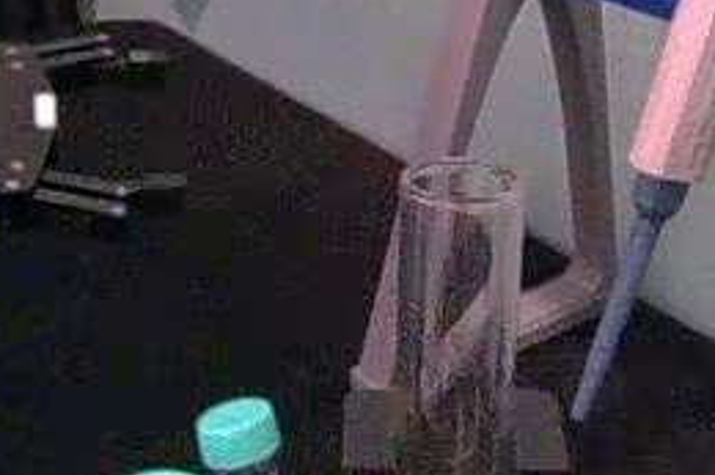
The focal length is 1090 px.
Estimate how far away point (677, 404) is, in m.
0.511
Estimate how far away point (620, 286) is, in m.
0.382
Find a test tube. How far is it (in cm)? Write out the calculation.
Pixel: (457, 264)
Edge pixels: (409, 399), (511, 403)
Size in the image = sqrt((511 - 409)^2 + (403 - 399)^2) = 102 px
Real size ≈ 1.3 cm
Depth = focal length * real size / size in the image = 1090 * 1.3 / 102 = 13.9 cm
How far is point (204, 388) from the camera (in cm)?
51.2
